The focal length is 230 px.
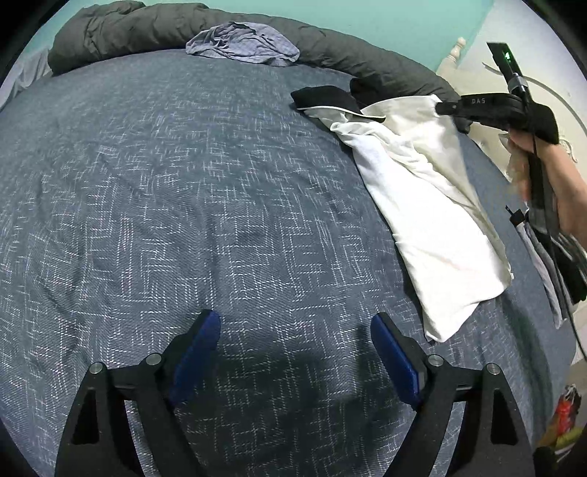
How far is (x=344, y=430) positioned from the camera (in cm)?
9.3

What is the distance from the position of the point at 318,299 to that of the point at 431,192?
187mm

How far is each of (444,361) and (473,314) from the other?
170 millimetres

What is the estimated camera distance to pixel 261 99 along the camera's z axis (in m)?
0.26

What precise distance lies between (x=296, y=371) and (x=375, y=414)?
59 mm

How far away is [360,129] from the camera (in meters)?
0.24

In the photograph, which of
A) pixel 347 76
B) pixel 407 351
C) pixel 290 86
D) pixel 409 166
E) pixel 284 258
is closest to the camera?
pixel 407 351

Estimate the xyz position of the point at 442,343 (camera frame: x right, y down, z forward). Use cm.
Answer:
(12.4, 7.9, 14.4)

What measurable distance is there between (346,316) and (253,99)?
0.927 feet

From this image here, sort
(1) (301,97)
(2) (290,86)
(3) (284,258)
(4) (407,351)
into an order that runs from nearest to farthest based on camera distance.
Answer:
1. (4) (407,351)
2. (3) (284,258)
3. (1) (301,97)
4. (2) (290,86)

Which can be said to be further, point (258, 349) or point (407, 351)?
point (258, 349)

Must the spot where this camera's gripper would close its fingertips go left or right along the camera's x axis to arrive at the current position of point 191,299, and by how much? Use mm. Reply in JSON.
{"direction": "left", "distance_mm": 52}

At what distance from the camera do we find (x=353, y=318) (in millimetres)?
134

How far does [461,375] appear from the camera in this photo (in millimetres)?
56

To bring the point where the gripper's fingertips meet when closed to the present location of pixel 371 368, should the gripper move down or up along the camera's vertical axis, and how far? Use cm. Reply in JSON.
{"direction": "down", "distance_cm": 3.9}

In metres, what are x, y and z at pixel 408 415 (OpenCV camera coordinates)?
(0.077, 0.111, 0.104)

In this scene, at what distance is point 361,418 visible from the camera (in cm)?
9.9

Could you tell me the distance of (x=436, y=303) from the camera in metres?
0.15

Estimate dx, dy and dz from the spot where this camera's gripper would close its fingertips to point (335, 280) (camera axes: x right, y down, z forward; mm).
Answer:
(28, -13, 14)

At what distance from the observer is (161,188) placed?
134mm

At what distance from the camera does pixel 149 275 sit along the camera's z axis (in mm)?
104

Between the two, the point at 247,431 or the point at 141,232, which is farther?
the point at 141,232

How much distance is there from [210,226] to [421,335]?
6.67 inches

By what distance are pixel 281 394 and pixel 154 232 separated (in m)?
0.12

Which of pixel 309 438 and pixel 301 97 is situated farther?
pixel 301 97

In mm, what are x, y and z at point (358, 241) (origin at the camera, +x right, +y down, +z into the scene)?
(51, -5, 171)

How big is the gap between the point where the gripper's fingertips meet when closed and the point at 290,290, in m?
0.01
